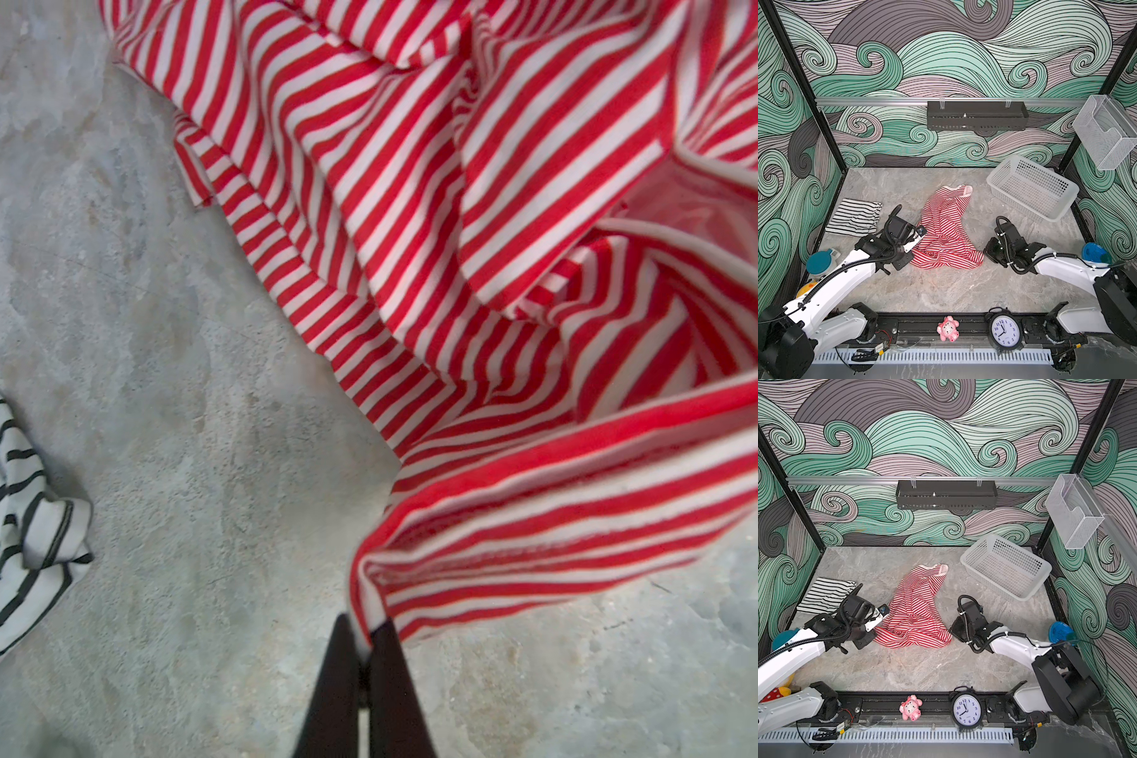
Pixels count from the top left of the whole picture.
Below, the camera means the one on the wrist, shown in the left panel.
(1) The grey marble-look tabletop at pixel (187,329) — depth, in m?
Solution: 0.225 m
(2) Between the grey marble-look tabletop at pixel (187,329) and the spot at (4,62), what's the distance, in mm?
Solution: 193 mm
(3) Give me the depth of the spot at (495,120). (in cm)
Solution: 12.9 cm
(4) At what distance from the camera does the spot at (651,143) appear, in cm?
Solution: 12.3 cm
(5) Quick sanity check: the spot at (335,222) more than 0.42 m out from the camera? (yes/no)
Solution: no
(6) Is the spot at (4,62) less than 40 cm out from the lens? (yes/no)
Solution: yes
